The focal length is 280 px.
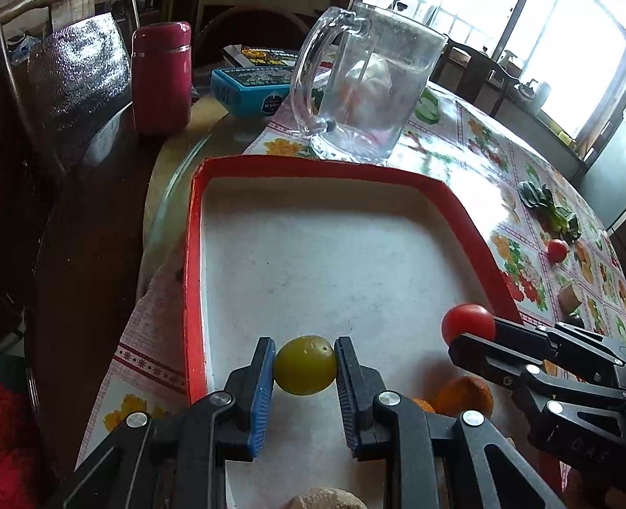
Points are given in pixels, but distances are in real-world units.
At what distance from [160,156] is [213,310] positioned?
20.4 cm

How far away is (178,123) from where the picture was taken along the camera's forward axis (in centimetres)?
27.2

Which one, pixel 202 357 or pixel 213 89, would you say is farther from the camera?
pixel 213 89

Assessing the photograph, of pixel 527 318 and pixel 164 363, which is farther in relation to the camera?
pixel 527 318

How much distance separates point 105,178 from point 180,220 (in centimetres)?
13.4

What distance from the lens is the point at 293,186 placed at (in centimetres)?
19.6

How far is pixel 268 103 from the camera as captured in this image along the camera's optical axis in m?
0.266

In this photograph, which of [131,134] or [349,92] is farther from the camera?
[131,134]

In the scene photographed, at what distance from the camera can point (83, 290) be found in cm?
15.0

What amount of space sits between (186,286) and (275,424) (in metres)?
0.075

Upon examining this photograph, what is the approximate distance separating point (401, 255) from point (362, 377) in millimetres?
125

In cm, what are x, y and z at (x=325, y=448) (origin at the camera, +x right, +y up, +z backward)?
(0.7, -9.2, -11.1)

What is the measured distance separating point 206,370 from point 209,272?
5.6 cm

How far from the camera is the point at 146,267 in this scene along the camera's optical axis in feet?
0.491

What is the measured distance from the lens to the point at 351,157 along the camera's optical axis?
0.241 m

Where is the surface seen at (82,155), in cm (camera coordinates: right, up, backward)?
(-26.8, 12.4, -23.2)

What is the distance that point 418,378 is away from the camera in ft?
0.473

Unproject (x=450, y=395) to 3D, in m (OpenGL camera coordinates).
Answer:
(0.073, -0.072, -0.120)

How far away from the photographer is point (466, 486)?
4.3cm

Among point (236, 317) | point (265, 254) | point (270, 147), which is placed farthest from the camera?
point (270, 147)

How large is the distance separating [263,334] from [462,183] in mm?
298

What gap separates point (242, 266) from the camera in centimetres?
15.9

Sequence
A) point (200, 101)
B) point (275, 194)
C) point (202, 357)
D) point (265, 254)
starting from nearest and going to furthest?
point (202, 357) → point (265, 254) → point (275, 194) → point (200, 101)
